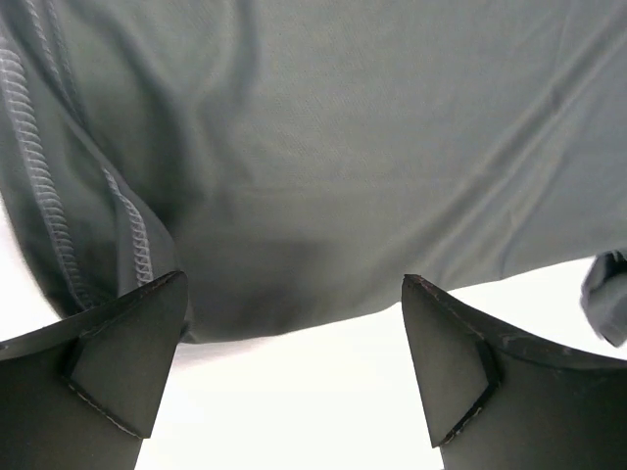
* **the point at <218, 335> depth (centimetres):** 20.6
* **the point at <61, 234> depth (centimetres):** 15.9
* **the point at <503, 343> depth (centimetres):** 8.0
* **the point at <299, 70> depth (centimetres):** 16.7
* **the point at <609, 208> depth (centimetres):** 29.1
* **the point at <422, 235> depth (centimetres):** 22.8
